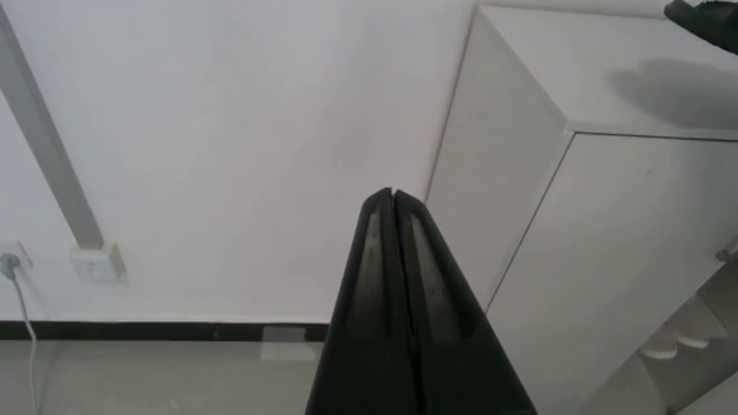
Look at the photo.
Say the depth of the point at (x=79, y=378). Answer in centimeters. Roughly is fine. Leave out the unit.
80
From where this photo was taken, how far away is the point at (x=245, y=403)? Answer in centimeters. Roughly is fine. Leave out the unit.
81
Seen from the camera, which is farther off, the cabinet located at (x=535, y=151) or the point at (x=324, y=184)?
point at (x=324, y=184)
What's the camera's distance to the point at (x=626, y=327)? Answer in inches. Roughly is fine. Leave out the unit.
19
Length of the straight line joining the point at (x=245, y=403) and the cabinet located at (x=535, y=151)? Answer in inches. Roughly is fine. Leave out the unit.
28
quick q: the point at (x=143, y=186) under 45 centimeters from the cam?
No
